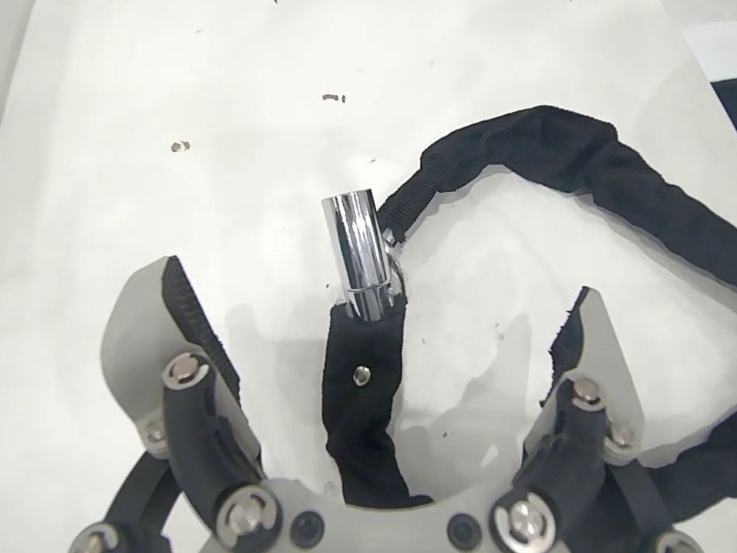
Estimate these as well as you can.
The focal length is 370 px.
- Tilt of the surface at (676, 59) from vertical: 90 deg
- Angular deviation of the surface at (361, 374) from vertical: 76 deg
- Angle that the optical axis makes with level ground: 75 deg
